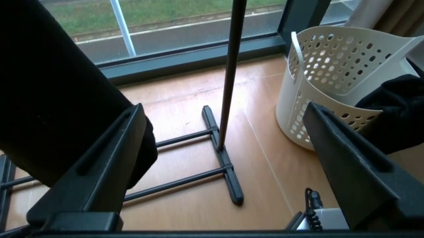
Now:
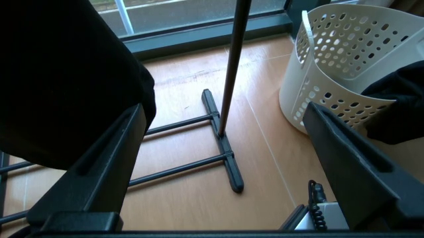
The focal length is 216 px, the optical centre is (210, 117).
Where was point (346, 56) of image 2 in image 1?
[337, 73]
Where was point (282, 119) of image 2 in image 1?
[279, 133]
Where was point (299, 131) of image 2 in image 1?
[296, 144]
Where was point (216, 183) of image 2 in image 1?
[217, 196]
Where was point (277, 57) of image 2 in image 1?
[273, 75]
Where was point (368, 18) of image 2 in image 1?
[353, 39]
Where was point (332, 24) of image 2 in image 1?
[322, 44]
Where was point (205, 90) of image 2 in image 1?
[204, 107]
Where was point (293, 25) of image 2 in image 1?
[286, 46]
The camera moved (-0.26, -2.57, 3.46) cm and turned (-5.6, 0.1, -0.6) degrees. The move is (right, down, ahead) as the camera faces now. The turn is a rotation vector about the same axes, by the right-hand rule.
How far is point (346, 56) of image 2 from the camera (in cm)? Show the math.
In image 1: (337, 73)
Lens distortion: small
Corrected for the turn = (337, 73) rotated by (5.6, -0.1, 0.6) degrees = (340, 52)
Shift in x = 340 - 346 = -6 px, too small to triangulate
Depth ~ 85.5 cm
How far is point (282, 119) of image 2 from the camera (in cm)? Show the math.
In image 1: (279, 133)
Lens distortion: small
Corrected for the turn = (279, 133) rotated by (5.6, -0.1, 0.6) degrees = (278, 113)
Shift in y = 113 - 119 = -6 px, too small to triangulate
Depth ~ 86.1 cm
